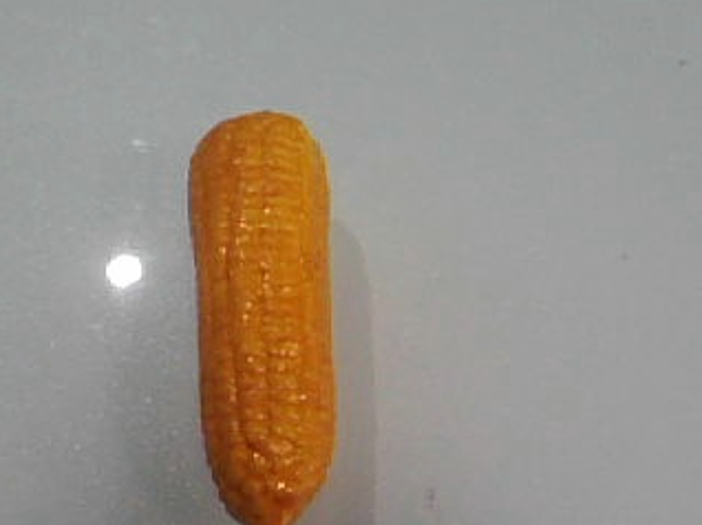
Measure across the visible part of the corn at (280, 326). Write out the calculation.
True size ≈ 3.7 cm
Edges: (198, 329), (329, 325)
Size in pixels = √((329 - 198)² + (329 - 325)²) = 131 px
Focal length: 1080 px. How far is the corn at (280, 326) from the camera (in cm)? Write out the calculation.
Depth = focal length × true size / size in pixels = 1080 × 3.7 / 131 = 30.5 cm
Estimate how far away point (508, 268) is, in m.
0.360
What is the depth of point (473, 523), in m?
0.323
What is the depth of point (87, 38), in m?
0.410
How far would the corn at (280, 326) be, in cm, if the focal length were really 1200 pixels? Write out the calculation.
Depth = focal length × true size / size in pixels = 1200 × 3.7 / 131 = 33.9 cm
